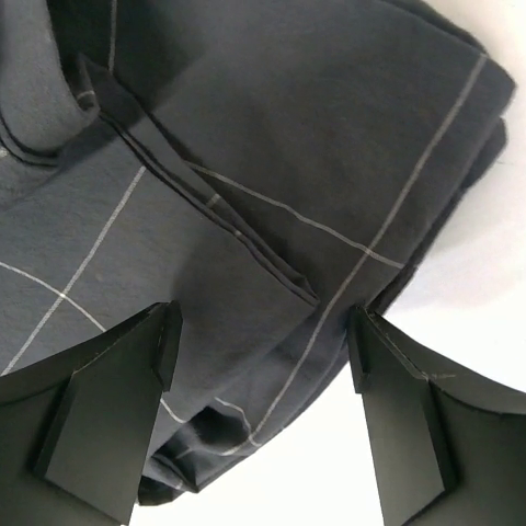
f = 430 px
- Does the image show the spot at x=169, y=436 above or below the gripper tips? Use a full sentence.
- In the image, the spot at x=169, y=436 is below the gripper tips.
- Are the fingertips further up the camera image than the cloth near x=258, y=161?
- No.
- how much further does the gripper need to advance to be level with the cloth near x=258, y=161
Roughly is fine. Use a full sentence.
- The remaining forward travel before the fingers are even with the cloth near x=258, y=161 is 1 inch.
